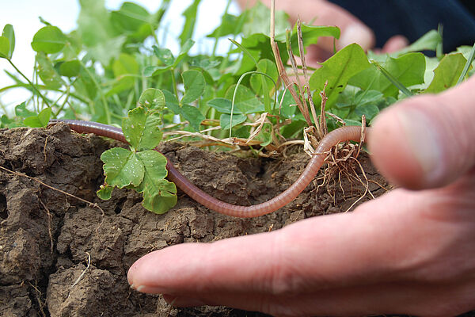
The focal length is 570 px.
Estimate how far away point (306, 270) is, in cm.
14.4
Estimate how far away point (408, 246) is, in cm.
13.7
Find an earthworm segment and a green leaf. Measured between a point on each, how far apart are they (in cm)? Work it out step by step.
Earthworm segment: at (223, 205), depth ≈ 19.3 cm
Green leaf: at (397, 70), depth ≈ 21.9 cm
Gap in the image plane ≈ 8.2 cm
Depth gap = 21.9 − 19.3 = 2.6 cm
Straight-line distance = √(gap in the image plane² + depth gap²) = √(8.2² + 2.6²) = 8.6 cm
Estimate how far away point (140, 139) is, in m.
0.190
